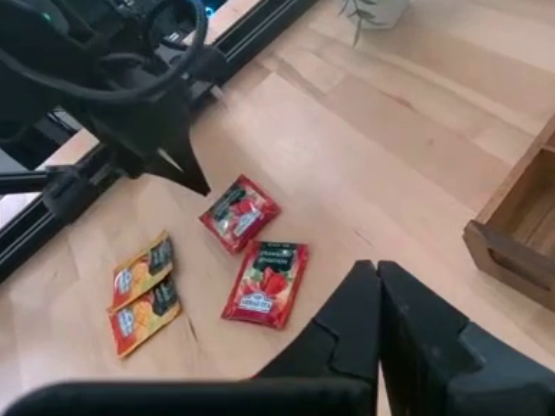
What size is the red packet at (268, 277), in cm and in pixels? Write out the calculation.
Real size ≈ 7.3 cm
Opposite edges: (253, 321), (280, 243)
Apparent size = √((280 - 253)² + (321 - 243)²) = 83 px
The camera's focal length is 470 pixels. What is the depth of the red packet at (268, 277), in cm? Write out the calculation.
Distance = focal length × real size / apparent size = 470 × 7.3 / 83 = 41.3 cm
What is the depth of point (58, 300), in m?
0.524
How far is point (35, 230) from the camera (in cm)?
59.6
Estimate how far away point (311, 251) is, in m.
0.405
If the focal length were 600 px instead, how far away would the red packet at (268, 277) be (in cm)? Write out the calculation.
Distance = focal length × real size / apparent size = 600 × 7.3 / 83 = 52.8 cm
